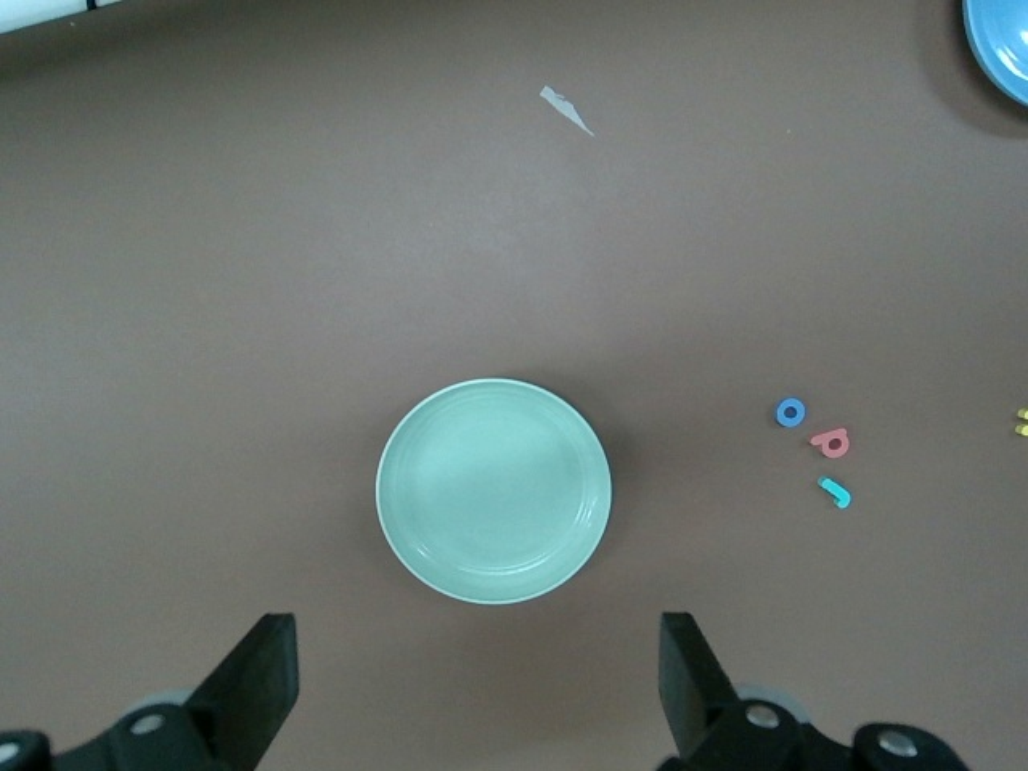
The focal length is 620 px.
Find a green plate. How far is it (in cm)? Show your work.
Position in the image: (493, 474)
Opposite edges: (413, 410), (574, 572)
Size in pixels = sqrt((574 - 413)^2 + (572 - 410)^2) = 228 px
Actual size: about 19.6 cm
Distance = focal length * actual size / size in pixels = 620 * 19.6 / 228 = 53.3 cm
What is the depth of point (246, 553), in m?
0.556
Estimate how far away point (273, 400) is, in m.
0.534
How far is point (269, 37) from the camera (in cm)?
48.7
